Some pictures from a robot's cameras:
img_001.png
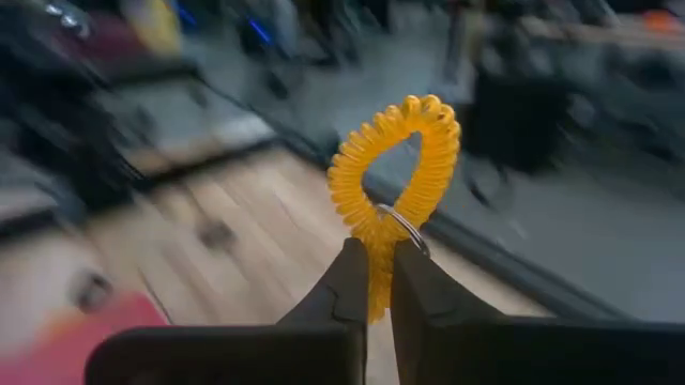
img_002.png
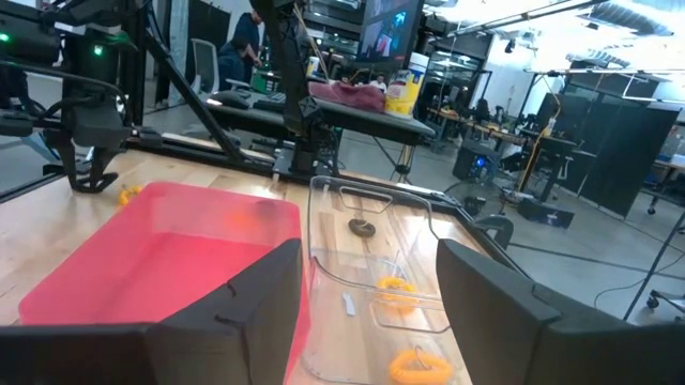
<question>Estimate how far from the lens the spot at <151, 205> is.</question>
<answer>0.421 m</answer>
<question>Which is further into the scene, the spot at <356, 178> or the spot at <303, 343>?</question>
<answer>The spot at <356, 178></answer>
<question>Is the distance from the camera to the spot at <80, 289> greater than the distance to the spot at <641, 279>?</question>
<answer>No</answer>
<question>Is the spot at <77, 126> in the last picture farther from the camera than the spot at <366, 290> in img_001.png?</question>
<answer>Yes</answer>
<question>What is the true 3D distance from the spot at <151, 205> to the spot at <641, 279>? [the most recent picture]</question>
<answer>3.852 m</answer>
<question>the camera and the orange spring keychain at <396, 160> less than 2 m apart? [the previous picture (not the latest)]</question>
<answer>No</answer>
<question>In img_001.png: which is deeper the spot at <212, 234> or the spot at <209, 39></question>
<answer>The spot at <209, 39></answer>
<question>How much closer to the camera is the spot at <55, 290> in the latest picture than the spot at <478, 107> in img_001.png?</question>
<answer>2.085 m</answer>
